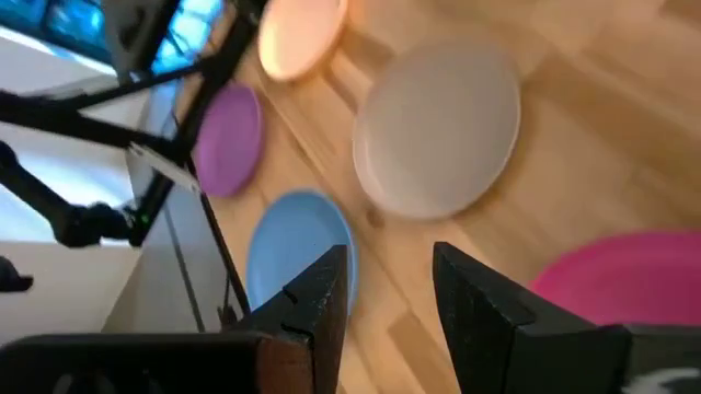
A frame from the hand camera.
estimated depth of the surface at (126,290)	320.5 centimetres
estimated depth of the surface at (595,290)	26.0 centimetres
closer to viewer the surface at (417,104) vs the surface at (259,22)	the surface at (417,104)
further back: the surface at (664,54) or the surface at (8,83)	the surface at (8,83)
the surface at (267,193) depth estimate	54.8 centimetres
